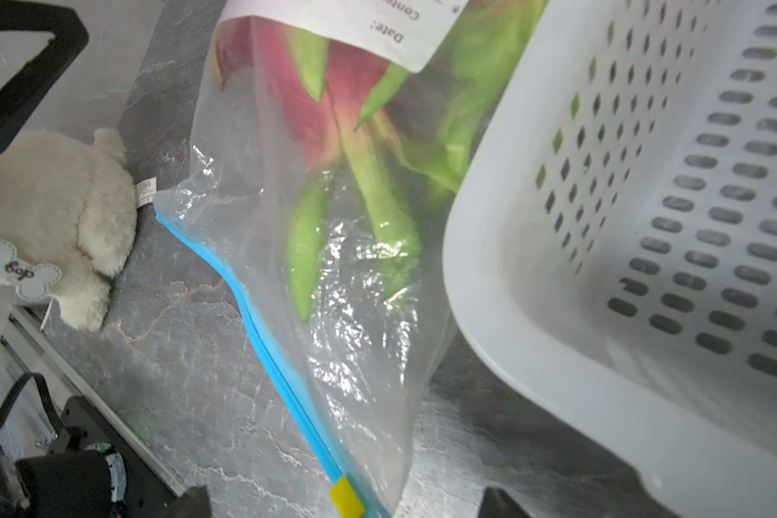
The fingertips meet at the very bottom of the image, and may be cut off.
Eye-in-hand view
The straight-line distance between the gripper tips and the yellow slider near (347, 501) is 3.7 cm.
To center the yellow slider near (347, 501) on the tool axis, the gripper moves 0.2 cm left and 3.0 cm down.
